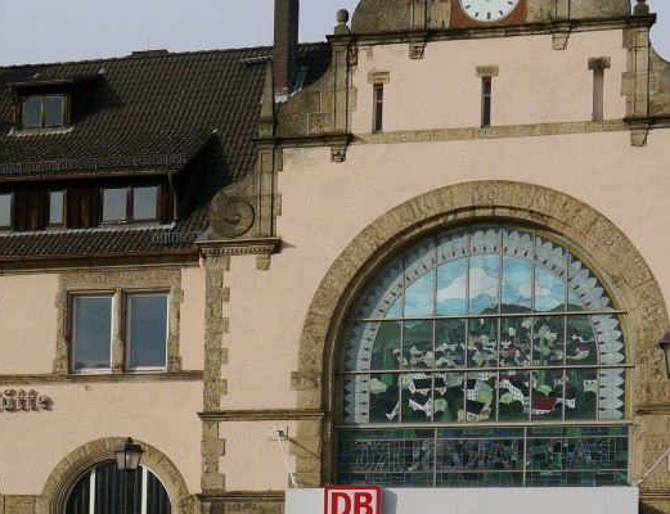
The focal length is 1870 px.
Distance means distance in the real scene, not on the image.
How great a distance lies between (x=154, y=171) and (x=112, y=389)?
15.3 feet

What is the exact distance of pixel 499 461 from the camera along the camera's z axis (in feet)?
118

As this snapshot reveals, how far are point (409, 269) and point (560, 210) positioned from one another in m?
3.18

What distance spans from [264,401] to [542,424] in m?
5.42

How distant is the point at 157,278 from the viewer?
38588mm

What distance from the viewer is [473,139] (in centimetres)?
3695

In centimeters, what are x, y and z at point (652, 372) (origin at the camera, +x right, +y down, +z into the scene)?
(586, 214, 3521)

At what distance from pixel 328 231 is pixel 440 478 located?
5364mm

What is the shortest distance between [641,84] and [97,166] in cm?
1142

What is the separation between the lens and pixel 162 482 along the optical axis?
125 feet

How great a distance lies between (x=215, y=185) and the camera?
3994 centimetres

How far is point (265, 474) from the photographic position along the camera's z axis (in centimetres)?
3663

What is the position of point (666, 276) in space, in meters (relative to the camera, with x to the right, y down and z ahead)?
(6.20, 0.38, 35.74)

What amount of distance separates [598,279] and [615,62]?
4199mm

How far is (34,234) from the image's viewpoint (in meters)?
39.7

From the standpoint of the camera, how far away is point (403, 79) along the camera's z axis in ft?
123

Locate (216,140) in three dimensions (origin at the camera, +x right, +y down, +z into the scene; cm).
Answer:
(-260, -256, 4123)

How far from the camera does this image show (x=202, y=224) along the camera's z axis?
3892cm
